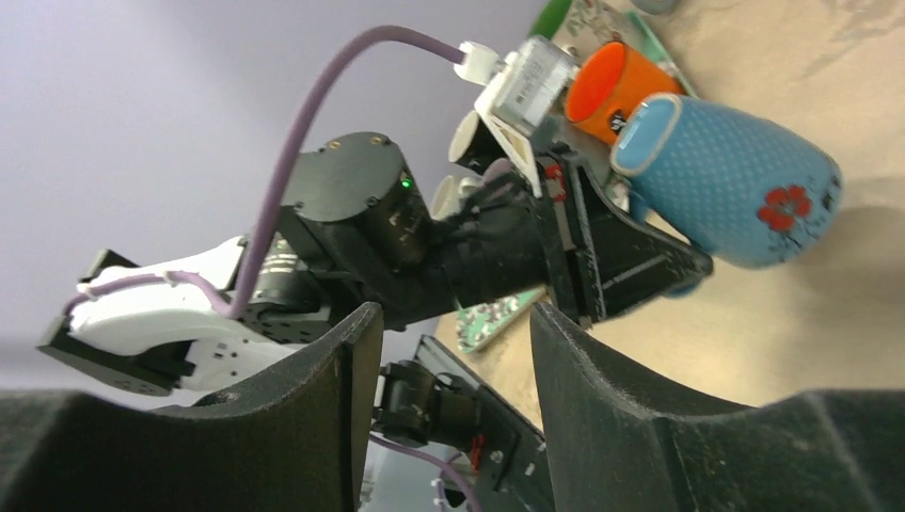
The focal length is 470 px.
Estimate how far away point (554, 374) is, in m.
0.112
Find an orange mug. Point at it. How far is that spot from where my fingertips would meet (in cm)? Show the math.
Where the fingertips would meet: at (456, 311), depth ≈ 15.0 cm
Orange mug: at (620, 77), depth ≈ 41.8 cm
Ahead = object depth − fingertip depth = 41.8 − 15.0 = 26.8 cm
Right of the fingertips ≈ 14.6 cm
Down from the fingertips ≈ -18.4 cm
Straight-line distance = √(ahead² + right² + down²) = √(26.8² + 14.6² + (-18.4)²) = 35.6 cm
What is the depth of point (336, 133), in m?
0.771
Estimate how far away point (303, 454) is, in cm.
7.4
